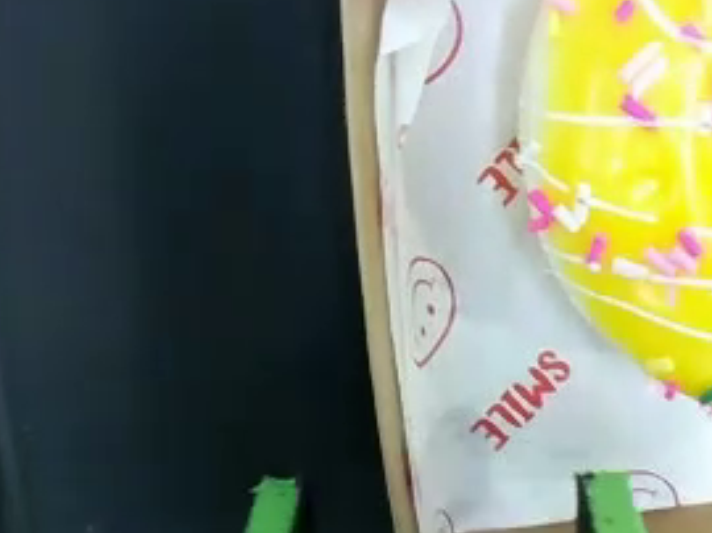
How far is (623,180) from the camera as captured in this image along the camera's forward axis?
0.130m

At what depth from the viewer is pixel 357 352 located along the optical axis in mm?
171

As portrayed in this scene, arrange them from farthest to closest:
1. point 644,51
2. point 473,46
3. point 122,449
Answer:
1. point 122,449
2. point 473,46
3. point 644,51

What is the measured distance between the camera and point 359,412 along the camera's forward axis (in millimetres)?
174

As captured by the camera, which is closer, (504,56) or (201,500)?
(504,56)

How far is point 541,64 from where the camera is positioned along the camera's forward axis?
13.7cm

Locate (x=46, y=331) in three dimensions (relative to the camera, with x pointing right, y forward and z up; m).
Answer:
(-0.057, 0.170, -0.012)

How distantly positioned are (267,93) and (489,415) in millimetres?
69

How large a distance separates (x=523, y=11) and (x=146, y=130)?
67 mm

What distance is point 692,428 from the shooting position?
6.72 inches

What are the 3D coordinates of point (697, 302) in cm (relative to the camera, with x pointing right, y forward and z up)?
(5.0, 13.3, -0.5)

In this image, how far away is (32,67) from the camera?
15.8 centimetres

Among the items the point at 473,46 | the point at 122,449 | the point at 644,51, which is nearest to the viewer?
the point at 644,51

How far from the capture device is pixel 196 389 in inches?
6.77

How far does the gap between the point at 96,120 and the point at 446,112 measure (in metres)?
0.061

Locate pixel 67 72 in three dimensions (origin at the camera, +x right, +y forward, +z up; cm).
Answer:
(-5.1, 15.9, 3.3)

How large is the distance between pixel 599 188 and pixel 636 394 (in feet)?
0.177

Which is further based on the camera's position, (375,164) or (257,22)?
(257,22)

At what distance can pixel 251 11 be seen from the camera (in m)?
0.157

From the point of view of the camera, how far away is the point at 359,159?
130mm

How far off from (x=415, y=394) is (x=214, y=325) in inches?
1.48

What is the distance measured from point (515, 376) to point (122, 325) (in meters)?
0.071

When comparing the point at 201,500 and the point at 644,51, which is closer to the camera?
the point at 644,51
